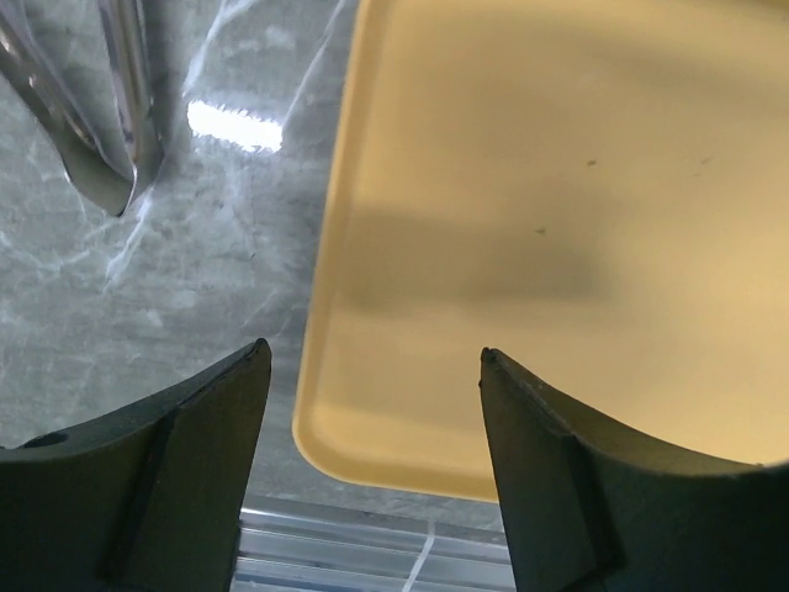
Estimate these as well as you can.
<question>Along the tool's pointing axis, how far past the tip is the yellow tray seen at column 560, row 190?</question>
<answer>5.3 centimetres</answer>
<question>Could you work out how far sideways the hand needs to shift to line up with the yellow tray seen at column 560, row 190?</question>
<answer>right: 6.2 centimetres</answer>
